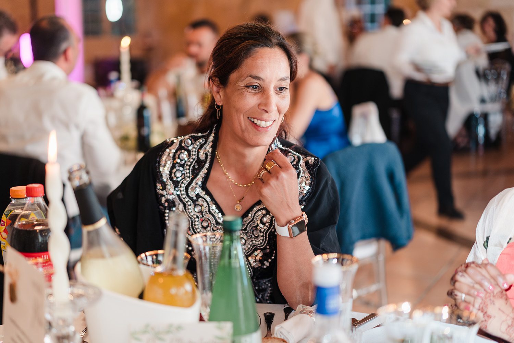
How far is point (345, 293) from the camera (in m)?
0.805
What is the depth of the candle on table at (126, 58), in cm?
334.8
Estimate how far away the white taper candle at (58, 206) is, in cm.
74.7
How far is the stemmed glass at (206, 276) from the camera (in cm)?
88.0
